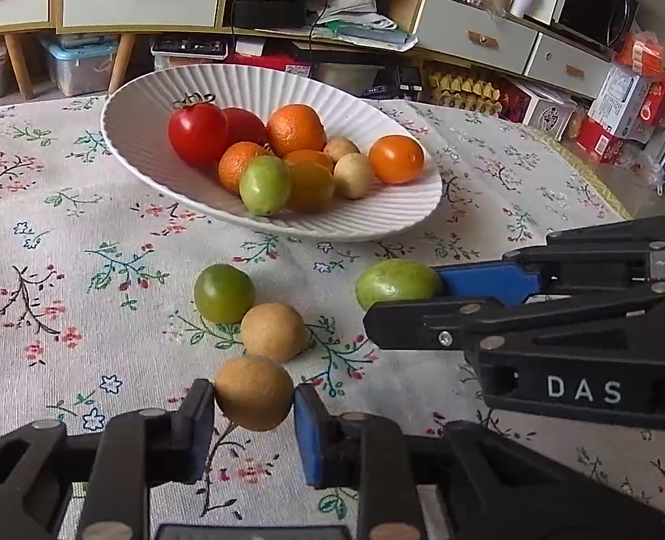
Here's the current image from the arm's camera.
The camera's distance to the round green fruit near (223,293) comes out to 20.8 cm.
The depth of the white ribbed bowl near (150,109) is 28.4 cm.
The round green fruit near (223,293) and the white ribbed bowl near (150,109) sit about 15.2 cm from each other.
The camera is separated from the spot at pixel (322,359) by 21.7 cm.
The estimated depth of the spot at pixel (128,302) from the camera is 21.1 cm.
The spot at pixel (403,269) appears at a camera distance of 18.7 cm.
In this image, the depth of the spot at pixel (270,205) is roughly 23.5 cm.
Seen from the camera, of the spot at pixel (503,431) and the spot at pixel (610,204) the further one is the spot at pixel (610,204).
